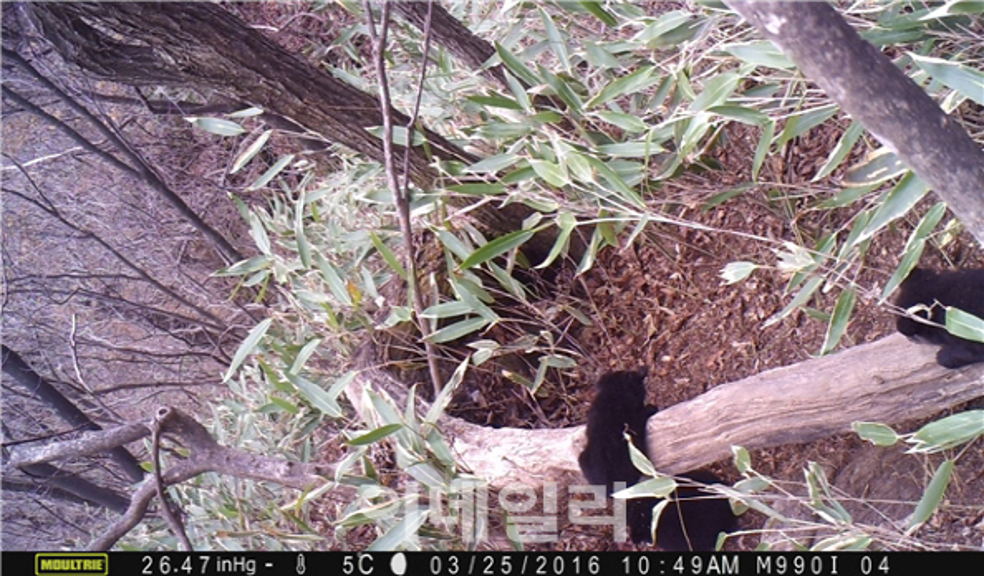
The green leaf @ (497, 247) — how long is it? 0.21 metres
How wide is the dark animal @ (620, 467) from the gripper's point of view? 0.25 metres
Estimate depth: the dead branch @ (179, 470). 3.06 metres
